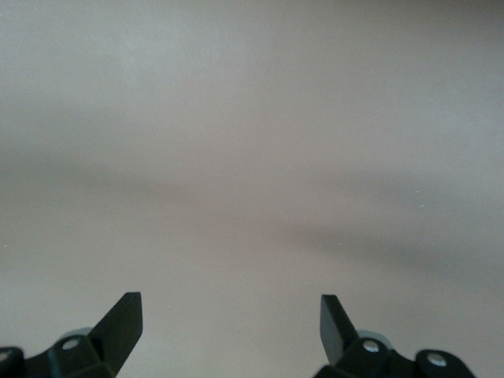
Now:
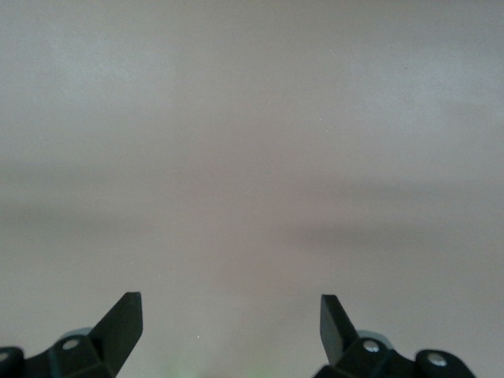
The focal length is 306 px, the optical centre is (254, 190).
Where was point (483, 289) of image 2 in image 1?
out of view
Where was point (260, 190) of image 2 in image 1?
[328, 258]
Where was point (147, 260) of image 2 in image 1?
[187, 307]
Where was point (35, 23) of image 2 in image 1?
[109, 36]
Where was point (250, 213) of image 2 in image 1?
[311, 281]
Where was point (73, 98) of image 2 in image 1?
[135, 124]
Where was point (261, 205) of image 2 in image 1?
[326, 274]
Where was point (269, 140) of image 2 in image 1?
[351, 205]
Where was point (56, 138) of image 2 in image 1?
[110, 163]
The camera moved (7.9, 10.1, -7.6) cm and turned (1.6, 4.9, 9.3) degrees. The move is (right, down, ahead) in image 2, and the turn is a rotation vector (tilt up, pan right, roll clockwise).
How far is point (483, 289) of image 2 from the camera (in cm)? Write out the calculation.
Match in image 1: out of view, so can't triangulate
Depth by eye: about 60.8 cm
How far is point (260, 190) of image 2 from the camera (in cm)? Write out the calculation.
Match in image 1: (328, 258)
Lens distortion: small
With the camera's turn undone = (328, 258) rotated by (-1.6, -4.9, -9.3) degrees = (312, 255)
Parallax in y = 255 - 190 = 65 px
Pixels from centre = 255 - 190 = 65 px
Depth = (focal length * move down - pixels from centre * move ahead) / parallax = (306 * 10.1 - 65 * (-7.6)) / 65 = (3090.6 - (-494)) / 65 = 3584.6 / 65 = 55.1 cm
